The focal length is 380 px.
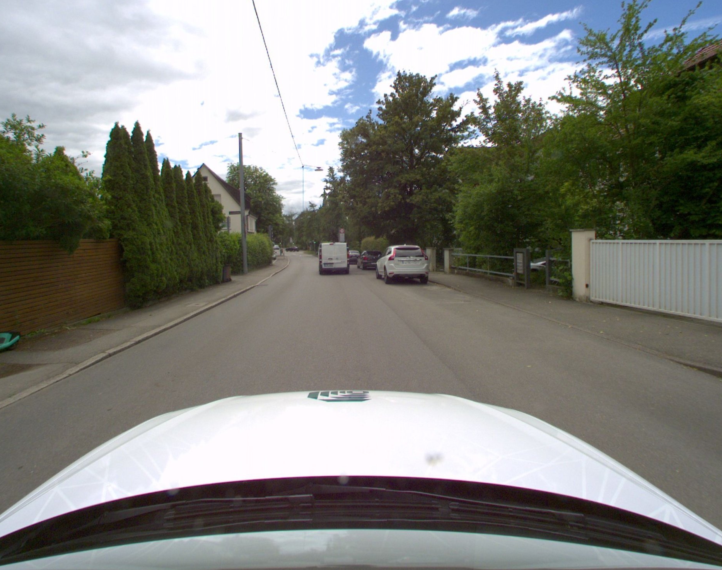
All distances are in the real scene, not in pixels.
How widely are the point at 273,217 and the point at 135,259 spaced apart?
50.9m

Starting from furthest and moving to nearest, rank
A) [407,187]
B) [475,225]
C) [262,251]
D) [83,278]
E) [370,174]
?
1. [262,251]
2. [370,174]
3. [407,187]
4. [475,225]
5. [83,278]

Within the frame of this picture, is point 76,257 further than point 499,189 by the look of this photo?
No

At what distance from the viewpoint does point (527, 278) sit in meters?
15.0

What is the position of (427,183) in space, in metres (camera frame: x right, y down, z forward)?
(5.04, -7.75, 28.68)

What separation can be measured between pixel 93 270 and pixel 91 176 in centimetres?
239

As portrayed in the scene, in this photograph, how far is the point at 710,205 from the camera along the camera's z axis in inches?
416

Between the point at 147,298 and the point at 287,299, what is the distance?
4.03 metres

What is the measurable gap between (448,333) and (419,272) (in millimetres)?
9025

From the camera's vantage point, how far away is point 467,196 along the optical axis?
566 inches

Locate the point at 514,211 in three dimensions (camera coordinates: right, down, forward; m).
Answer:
(5.58, -2.68, 14.03)

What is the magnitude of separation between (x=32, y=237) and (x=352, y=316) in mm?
6274

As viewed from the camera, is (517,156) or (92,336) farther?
(517,156)

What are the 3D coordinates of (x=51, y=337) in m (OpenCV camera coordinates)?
(-5.77, 0.96, 6.68)

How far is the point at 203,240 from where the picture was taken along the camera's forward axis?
1504cm

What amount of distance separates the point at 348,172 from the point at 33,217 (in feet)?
83.1

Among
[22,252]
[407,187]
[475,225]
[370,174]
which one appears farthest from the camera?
[370,174]

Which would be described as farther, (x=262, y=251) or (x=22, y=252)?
(x=262, y=251)

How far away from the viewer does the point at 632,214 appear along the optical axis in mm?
10611

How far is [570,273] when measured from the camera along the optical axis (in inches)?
421

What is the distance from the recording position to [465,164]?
1464 cm

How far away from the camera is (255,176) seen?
58.9 m

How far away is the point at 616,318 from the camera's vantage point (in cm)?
778
